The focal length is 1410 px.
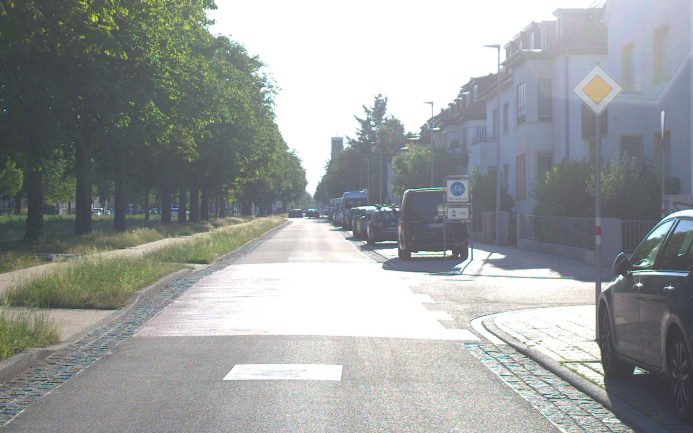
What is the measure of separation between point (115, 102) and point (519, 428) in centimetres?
3495

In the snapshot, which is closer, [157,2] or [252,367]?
[252,367]

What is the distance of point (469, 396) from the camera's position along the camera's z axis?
434 inches

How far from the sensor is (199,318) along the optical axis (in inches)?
727

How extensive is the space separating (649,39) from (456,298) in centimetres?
2097

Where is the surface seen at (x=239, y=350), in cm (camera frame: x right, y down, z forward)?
(-110, 137, 1443)

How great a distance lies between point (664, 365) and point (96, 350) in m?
6.52

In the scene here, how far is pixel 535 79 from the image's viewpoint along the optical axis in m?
57.8

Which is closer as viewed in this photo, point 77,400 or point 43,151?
point 77,400

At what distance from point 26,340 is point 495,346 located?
526cm

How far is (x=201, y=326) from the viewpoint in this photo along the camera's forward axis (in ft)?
56.1

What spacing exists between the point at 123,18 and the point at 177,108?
12.7 meters

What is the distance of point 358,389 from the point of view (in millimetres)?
11124

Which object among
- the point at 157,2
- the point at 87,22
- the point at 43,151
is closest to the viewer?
the point at 157,2

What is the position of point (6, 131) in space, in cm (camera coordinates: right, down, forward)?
(-1010, -249, 4164)

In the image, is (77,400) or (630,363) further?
(630,363)

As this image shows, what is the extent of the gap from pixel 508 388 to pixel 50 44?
89.5 ft

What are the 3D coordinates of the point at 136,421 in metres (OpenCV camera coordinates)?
(-1.43, 1.38, 9.51)

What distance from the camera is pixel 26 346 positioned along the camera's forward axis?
13.2 metres

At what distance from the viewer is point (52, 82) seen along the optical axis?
131 ft

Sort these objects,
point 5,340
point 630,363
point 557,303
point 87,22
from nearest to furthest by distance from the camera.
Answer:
point 630,363
point 5,340
point 557,303
point 87,22

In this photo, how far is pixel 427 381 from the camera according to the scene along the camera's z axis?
39.2 feet

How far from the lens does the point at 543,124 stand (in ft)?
185
